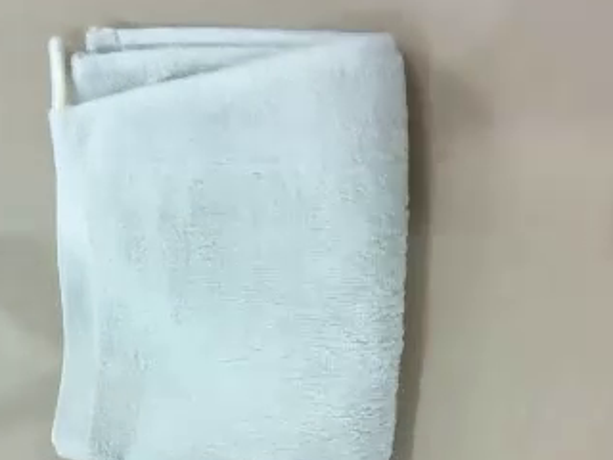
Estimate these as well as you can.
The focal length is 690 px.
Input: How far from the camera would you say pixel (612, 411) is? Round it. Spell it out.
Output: twenty-two centimetres
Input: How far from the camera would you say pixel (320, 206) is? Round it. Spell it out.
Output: twenty-five centimetres
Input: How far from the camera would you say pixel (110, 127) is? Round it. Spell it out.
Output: twenty-nine centimetres
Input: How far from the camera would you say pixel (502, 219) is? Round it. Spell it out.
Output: twenty-three centimetres
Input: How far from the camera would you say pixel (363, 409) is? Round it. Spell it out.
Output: twenty-five centimetres
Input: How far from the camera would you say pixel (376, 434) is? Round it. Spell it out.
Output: twenty-five centimetres
